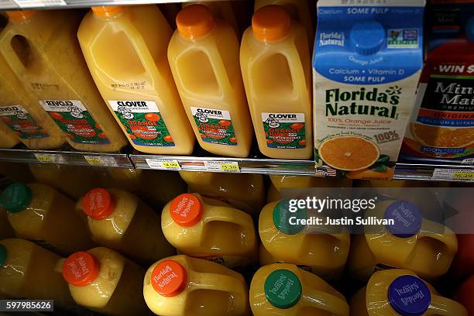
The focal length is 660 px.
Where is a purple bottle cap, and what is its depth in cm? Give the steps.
Pixel: (403, 218)
Endpoints: (393, 202), (413, 235)
Apparent span = sqrt((413 - 393)^2 + (235 - 202)^2) = 39 px
Real span: about 5.1 cm
Distance from the camera = focal length * real span / apparent span = 660 * 5.1 / 39 = 86.3 cm
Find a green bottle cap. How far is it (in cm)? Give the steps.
Pixel: (283, 289)
Endpoints: (276, 270), (289, 307)
Apparent span = sqrt((289 - 276)^2 + (307 - 270)^2) = 39 px
Real span: about 5.1 cm
Distance from the camera = focal length * real span / apparent span = 660 * 5.1 / 39 = 86.3 cm
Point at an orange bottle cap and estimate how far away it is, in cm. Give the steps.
Pixel: (271, 23)
Endpoints: (252, 29), (290, 17)
Apparent span = sqrt((290 - 252)^2 + (29 - 17)^2) = 40 px
Real span: about 4.3 cm
Distance from the camera = focal length * real span / apparent span = 660 * 4.3 / 40 = 71.0 cm
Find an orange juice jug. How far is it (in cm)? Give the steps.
Pixel: (279, 83)
Endpoints: (268, 5), (288, 157)
Apparent span = sqrt((288 - 268)^2 + (157 - 5)^2) = 153 px
Real span: about 17.7 cm
Distance from the camera = focal length * real span / apparent span = 660 * 17.7 / 153 = 76.4 cm
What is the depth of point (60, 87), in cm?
82.4
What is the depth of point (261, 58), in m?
0.732
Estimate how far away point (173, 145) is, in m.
0.883
